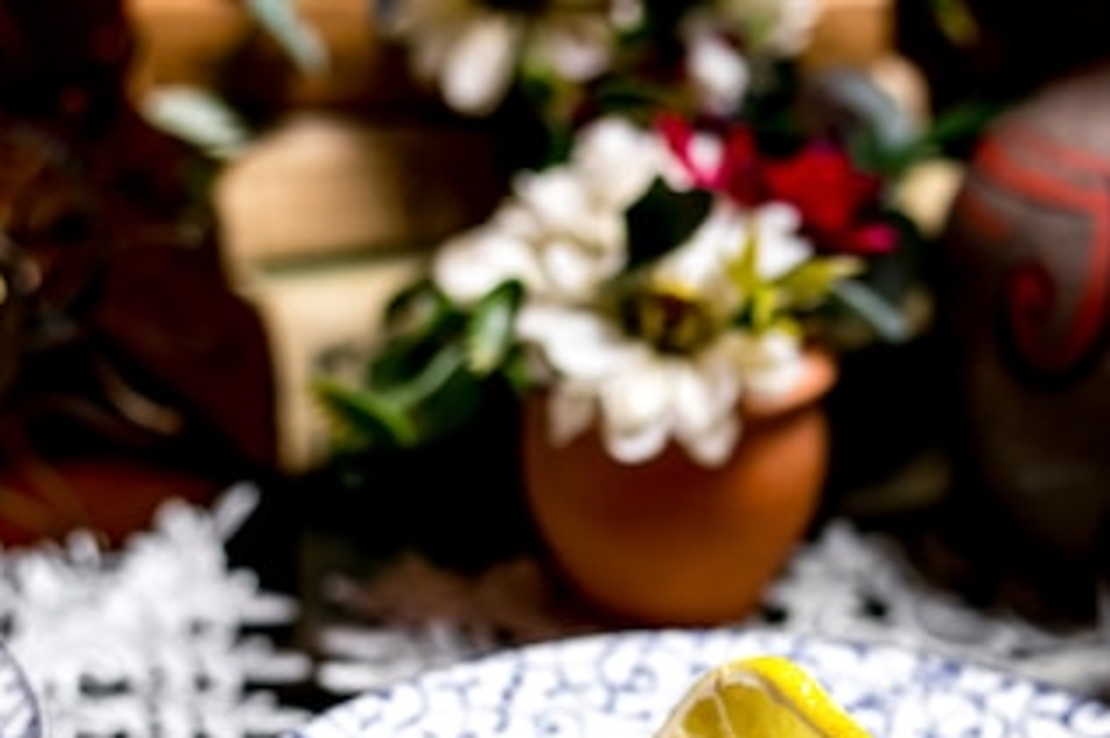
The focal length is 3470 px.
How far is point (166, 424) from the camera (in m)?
1.06
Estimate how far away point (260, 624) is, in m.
0.95
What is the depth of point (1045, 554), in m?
0.99
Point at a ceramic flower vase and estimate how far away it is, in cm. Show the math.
Pixel: (681, 512)
Opposite edges: (544, 547), (824, 470)
Span in pixels = sqrt((824 - 544)^2 + (547 - 470)^2) = 290 px
Real span ≈ 7.9 cm
Depth = focal length * real span / span in pixels = 3470 * 7.9 / 290 = 94.5 cm
